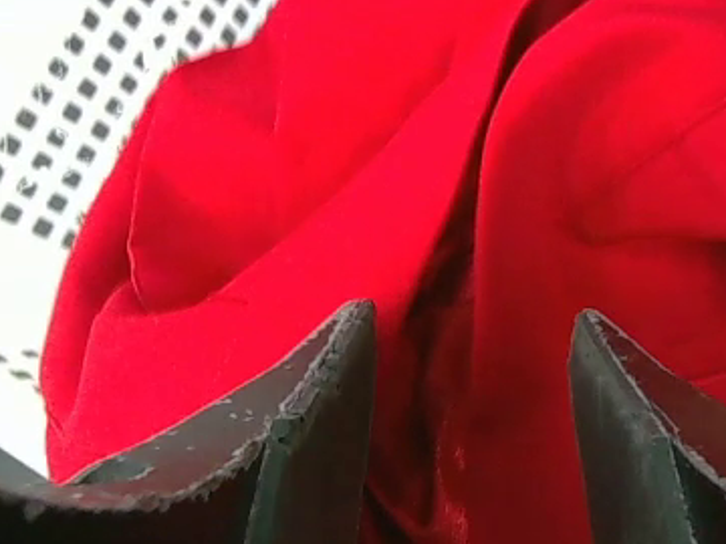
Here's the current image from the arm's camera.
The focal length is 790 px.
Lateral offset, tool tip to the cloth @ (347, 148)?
left by 38 mm

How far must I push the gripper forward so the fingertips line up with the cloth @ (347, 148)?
100 mm

